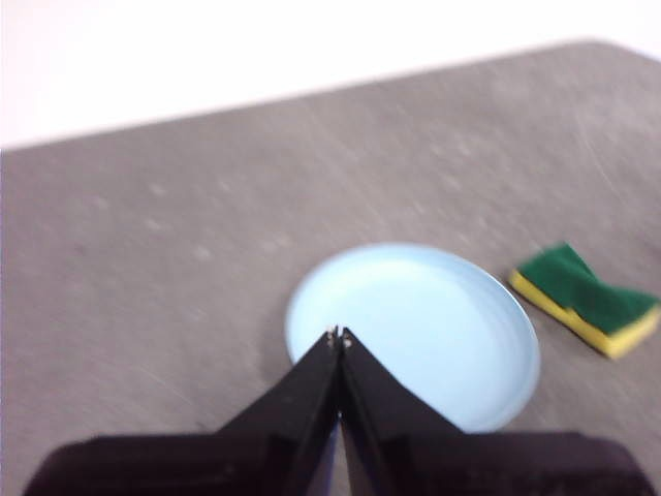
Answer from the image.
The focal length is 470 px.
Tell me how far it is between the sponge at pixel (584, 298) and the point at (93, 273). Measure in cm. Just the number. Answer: 47.0
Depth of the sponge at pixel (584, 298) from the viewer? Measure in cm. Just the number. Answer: 41.0
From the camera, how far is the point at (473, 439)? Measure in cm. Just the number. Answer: 5.6
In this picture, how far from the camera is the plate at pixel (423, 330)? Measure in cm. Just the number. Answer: 41.7
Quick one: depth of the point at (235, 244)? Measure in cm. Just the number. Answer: 52.0
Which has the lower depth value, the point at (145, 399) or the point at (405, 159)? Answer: point at (145, 399)
